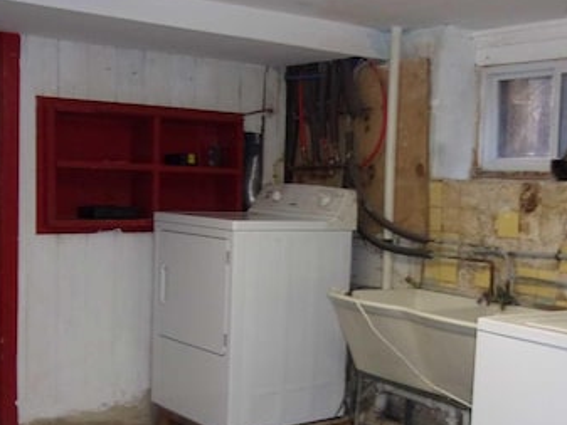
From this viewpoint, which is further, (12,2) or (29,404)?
(29,404)

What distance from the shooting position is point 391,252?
14.3ft

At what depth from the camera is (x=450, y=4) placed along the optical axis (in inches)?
143

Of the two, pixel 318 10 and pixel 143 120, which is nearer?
pixel 318 10

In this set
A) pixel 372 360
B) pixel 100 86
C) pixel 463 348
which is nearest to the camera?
pixel 463 348

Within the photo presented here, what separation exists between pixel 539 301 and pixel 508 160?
0.73 m

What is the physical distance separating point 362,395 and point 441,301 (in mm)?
681

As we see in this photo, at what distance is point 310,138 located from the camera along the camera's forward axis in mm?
4891

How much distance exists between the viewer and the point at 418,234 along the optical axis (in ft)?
13.8

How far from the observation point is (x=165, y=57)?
185 inches

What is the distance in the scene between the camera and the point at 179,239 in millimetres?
4364

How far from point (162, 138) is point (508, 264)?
207 cm

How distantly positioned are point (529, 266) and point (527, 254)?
0.06 metres

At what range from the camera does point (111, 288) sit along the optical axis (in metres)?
4.59

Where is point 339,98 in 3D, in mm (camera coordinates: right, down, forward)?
(300, -607, 4640)

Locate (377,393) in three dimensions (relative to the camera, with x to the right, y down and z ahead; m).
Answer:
(0.49, 0.94, 4.41)

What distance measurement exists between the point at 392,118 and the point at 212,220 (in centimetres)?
104

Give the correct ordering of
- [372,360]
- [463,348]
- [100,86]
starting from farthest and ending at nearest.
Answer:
[100,86] > [372,360] > [463,348]

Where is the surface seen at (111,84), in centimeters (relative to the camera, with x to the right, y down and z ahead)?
(-86, -64, 455)

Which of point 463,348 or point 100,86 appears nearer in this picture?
point 463,348

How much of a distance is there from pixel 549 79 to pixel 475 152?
0.49m

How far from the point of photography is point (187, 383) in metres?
4.30

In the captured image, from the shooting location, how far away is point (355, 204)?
4305 millimetres
